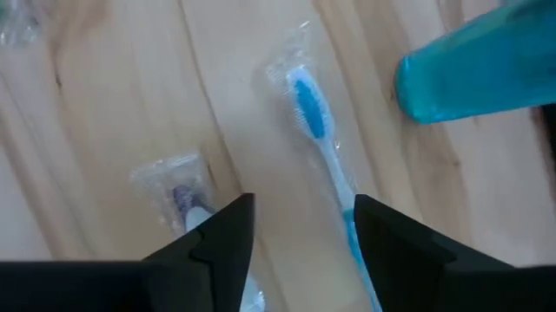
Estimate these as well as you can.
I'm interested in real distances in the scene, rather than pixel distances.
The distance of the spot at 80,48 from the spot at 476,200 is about 0.195 m.
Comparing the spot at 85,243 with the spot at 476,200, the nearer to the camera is the spot at 85,243.
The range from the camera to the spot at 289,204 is 0.123 m.
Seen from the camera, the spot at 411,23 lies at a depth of 0.138 m.
